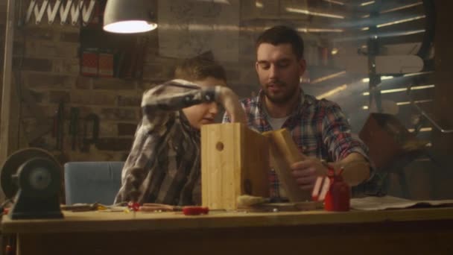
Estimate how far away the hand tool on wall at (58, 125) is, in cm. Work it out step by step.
Opposite edges: (61, 99), (59, 150)
Physical span ≈ 28.3 cm
Span in pixels = sqrt((61 - 59)^2 + (150 - 99)^2) = 51 px
Focal length ≈ 590 px
Distance = focal length * physical span / span in pixels = 590 * 28.3 / 51 = 327.4 cm
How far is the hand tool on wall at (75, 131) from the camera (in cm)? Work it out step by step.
Opposite edges: (75, 107), (72, 149)
Physical span ≈ 24.0 cm
Span in pixels = sqrt((75 - 72)^2 + (149 - 107)^2) = 42 px
Distance = focal length * physical span / span in pixels = 590 * 24.0 / 42 = 337.1 cm
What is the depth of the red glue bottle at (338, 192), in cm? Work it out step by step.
Opposite edges: (331, 167), (328, 211)
Physical span ≈ 9.9 cm
Span in pixels = sqrt((331 - 328)^2 + (211 - 167)^2) = 44 px
Distance = focal length * physical span / span in pixels = 590 * 9.9 / 44 = 132.8 cm
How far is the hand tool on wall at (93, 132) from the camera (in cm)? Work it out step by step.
Opposite edges: (91, 113), (87, 151)
Physical span ≈ 21.9 cm
Span in pixels = sqrt((91 - 87)^2 + (151 - 113)^2) = 38 px
Distance = focal length * physical span / span in pixels = 590 * 21.9 / 38 = 340.0 cm
